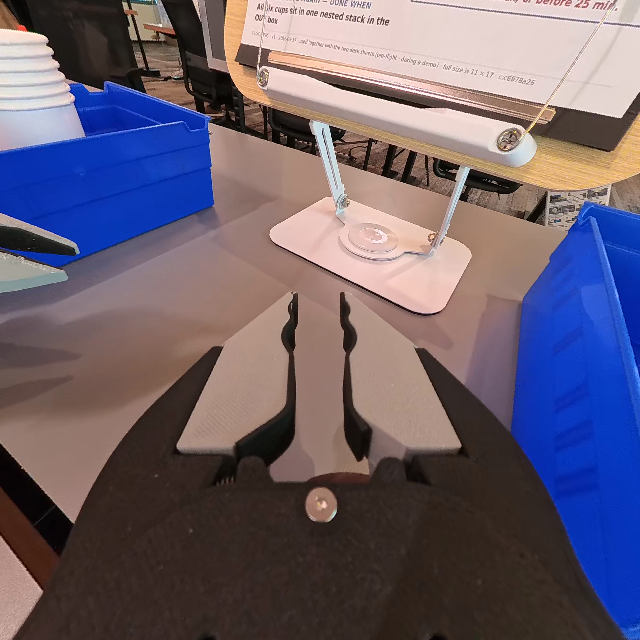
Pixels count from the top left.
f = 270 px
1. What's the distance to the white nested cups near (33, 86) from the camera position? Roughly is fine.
23 cm
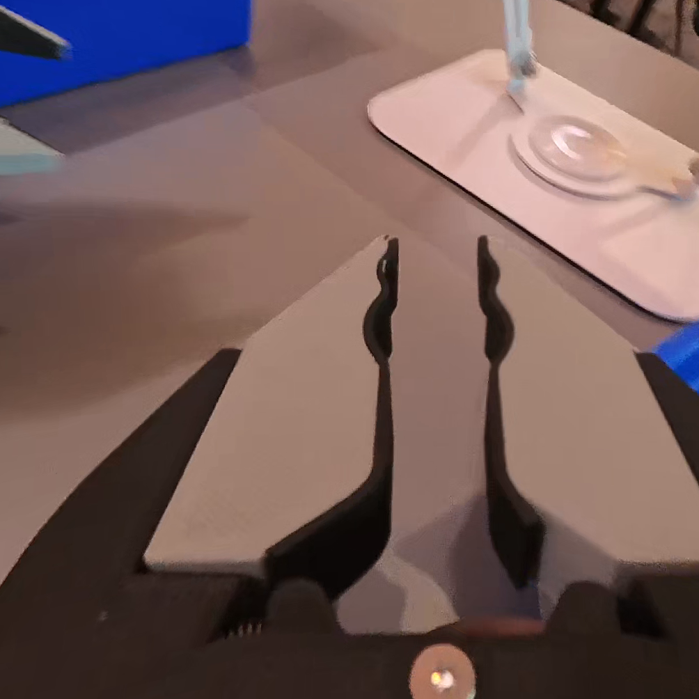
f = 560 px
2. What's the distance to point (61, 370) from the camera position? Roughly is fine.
22 cm
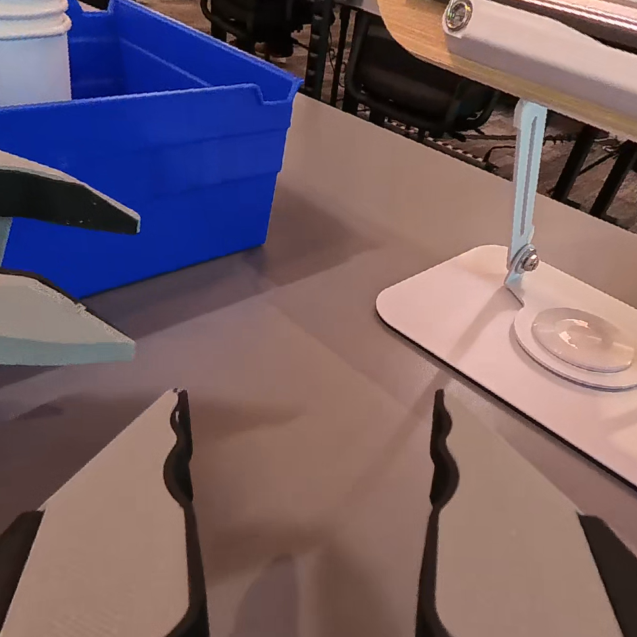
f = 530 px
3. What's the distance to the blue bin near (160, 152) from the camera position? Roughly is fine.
31 cm
